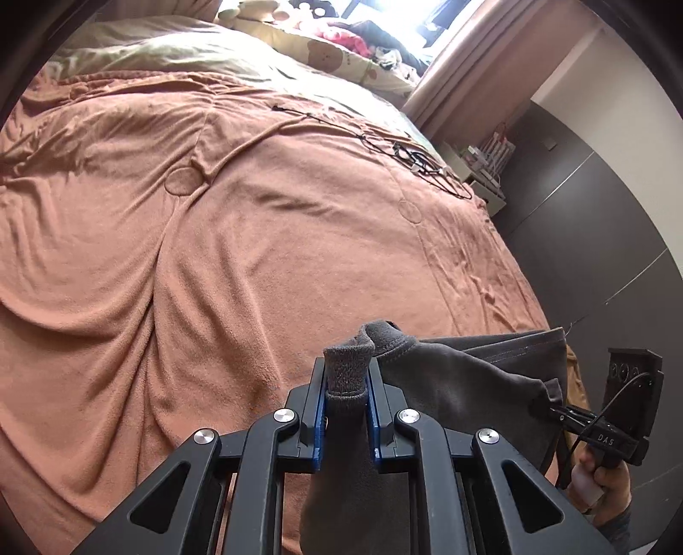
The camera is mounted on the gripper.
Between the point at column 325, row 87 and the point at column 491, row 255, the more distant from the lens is the point at column 325, row 87.
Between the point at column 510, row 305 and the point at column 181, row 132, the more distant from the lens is the point at column 510, row 305.
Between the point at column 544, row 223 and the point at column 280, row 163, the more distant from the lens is the point at column 544, row 223.
